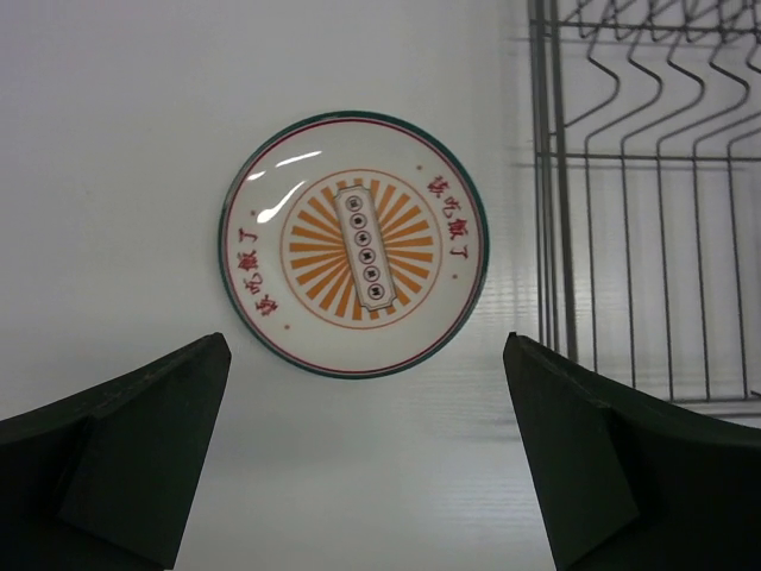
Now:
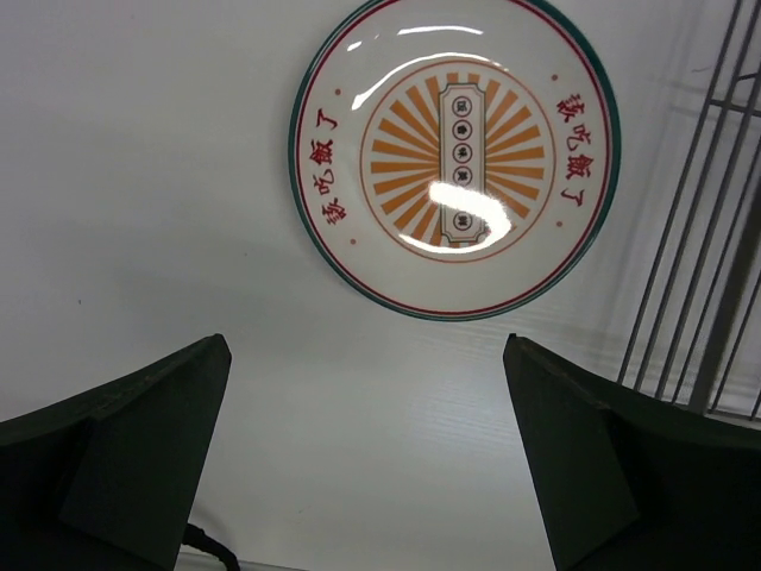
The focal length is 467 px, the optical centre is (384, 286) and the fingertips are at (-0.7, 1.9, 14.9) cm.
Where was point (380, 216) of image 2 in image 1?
[307, 302]
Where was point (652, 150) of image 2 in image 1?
[511, 203]
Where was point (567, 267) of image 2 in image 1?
[470, 306]
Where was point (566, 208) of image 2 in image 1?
[457, 263]
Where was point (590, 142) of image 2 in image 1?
[460, 208]
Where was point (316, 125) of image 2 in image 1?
[240, 241]
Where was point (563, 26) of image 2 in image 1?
[412, 131]
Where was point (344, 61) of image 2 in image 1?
[253, 188]
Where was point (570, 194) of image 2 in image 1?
[457, 251]
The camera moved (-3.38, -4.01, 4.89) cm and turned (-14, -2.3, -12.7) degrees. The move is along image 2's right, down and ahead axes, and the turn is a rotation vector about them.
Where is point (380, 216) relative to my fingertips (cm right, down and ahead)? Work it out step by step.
In image 1: (307, 302)
Lens distortion: small
With the camera's turn undone = (307, 302) rotated by (14, 2.3, 12.7) degrees = (335, 172)
Disparity in x = 335 - 380 = -45 px
Pixels from centre = 335 - 384 = -49 px
Depth = (focal length · move right - pixels from centre · move ahead) / disparity = (467 · (-3.38) - (-49) · 4.89) / (-45) = (-1578.46 - (-239.61)) / (-45) = -1338.85 / (-45) = 29.8 cm
Right of the camera = (x - centre x) · depth / focal length = (380 - 384) · 29.8 / 467 = -0.3 cm
Down from the camera = (y - centre y) · depth / focal length = (216 - 286) · 29.8 / 467 = -4.5 cm
Offset = (right, down, depth) - fingertips = (-0.3, -4.5, 29.8) - (-0.7, 1.9, 14.9) = (0.4, -6.4, 14.9) cm
Would the fingertips close on that exact spot? no
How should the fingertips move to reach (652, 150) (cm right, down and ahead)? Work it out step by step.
In image 1: (511, 203)
Lens distortion: small
With the camera's turn undone = (511, 203) rotated by (14, 2.3, 12.7) degrees = (571, 112)
Disparity in x = 571 - 652 = -81 px
Pixels from centre = 571 - 384 = 187 px
Depth = (focal length · move right - pixels from centre · move ahead) / disparity = (467 · (-3.38) - 187 · 4.89) / (-81) = (-1578.46 - 914.43) / (-81) = -2492.89 / (-81) = 30.8 cm
Right of the camera ≈ 17.9 cm
Down from the camera ≈ -9.0 cm
Offset = (right, down, depth) - fingertips = (17.9, -9.0, 30.8) - (-0.7, 1.9, 14.9) = (18.6, -10.9, 15.9) cm
Would the fingertips close on that exact spot? no
